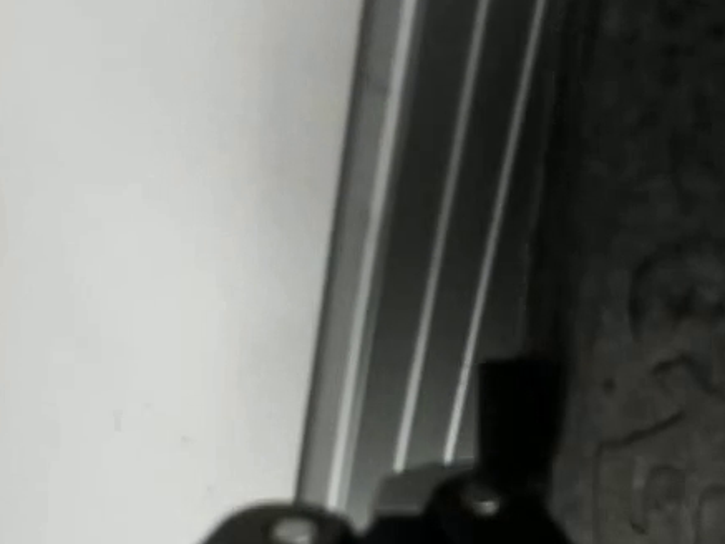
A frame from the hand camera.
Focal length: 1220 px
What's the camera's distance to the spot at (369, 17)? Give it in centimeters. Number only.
14.5
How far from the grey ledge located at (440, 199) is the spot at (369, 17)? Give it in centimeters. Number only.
2.5
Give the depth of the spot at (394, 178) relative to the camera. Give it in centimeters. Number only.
15.0
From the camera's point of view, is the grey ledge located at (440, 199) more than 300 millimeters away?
No
